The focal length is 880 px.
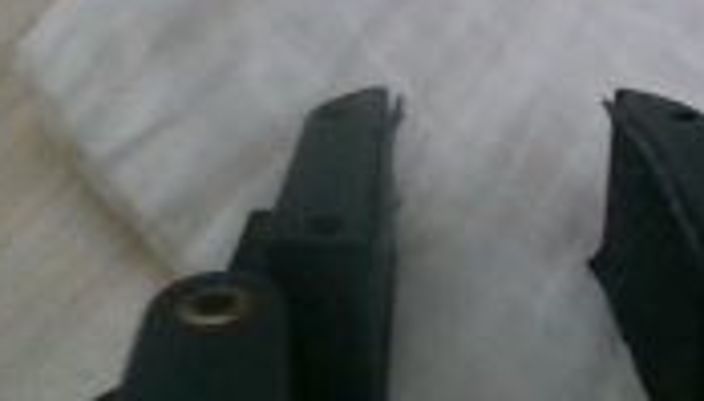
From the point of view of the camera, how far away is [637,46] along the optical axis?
111mm

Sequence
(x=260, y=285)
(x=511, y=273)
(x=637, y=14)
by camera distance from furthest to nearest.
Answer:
(x=637, y=14) → (x=511, y=273) → (x=260, y=285)

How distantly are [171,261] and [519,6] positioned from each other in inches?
2.12

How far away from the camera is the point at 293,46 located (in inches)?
3.94

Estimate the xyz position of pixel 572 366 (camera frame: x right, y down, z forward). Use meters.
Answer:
(0.022, 0.017, 0.089)

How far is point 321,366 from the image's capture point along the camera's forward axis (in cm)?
7.3

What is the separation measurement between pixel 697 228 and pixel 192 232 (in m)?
0.050

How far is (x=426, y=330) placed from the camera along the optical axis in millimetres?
89

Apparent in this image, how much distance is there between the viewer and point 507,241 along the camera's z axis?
0.094m

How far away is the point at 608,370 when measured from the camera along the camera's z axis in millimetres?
89

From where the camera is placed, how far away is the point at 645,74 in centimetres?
10.9

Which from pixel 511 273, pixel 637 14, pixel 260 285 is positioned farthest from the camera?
pixel 637 14

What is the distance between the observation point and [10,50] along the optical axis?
0.391 ft

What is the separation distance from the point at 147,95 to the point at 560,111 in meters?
0.047

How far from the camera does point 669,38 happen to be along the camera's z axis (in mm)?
113

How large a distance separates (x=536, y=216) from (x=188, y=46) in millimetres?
43

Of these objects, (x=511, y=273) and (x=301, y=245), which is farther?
(x=511, y=273)

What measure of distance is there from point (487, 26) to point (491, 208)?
26 millimetres

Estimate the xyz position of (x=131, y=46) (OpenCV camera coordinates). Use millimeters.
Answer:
(-24, -17, 98)

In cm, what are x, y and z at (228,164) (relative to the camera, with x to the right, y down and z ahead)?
(-1.3, -0.4, 9.4)

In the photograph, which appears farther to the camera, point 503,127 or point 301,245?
point 503,127

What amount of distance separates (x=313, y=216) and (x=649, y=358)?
0.034 meters
